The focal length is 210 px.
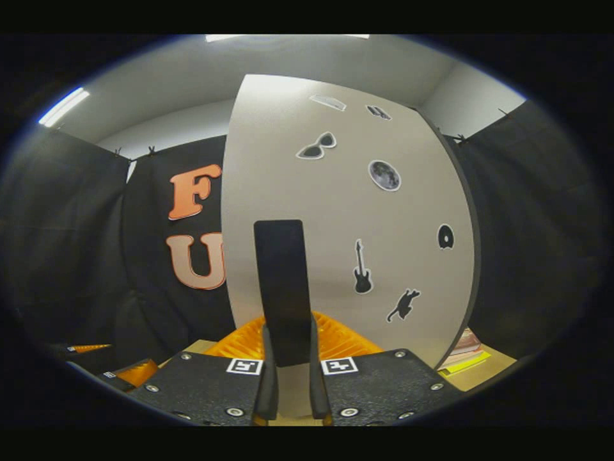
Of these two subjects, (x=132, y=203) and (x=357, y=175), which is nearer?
(x=357, y=175)

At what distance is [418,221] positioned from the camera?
0.688 ft

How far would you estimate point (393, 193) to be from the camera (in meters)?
0.208

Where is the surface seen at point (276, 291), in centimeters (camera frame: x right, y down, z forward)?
(-1.9, 4.3, 12.2)

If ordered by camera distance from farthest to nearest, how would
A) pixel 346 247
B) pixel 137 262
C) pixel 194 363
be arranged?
pixel 137 262 > pixel 346 247 > pixel 194 363

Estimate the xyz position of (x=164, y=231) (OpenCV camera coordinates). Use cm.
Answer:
(-51.5, 0.0, 61.1)

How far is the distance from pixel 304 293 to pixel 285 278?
17mm

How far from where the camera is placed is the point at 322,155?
19.5 cm

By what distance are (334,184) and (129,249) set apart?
2.514ft

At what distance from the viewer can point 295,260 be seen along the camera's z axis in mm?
126

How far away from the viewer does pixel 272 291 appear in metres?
0.121

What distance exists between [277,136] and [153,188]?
0.705 meters

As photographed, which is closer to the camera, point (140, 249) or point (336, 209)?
point (336, 209)

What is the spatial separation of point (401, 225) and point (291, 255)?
0.138m

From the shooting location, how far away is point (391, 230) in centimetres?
20.1

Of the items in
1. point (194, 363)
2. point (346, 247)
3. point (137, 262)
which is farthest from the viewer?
point (137, 262)

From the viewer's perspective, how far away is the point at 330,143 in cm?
20.1

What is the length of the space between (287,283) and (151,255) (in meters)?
0.697

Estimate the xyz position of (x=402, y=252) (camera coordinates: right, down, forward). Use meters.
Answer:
(0.102, 0.026, 0.199)

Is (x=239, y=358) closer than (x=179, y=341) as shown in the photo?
Yes

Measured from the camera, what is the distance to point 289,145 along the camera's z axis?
0.186 m

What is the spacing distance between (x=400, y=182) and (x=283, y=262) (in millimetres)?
173

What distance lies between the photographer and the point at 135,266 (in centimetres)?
53.9
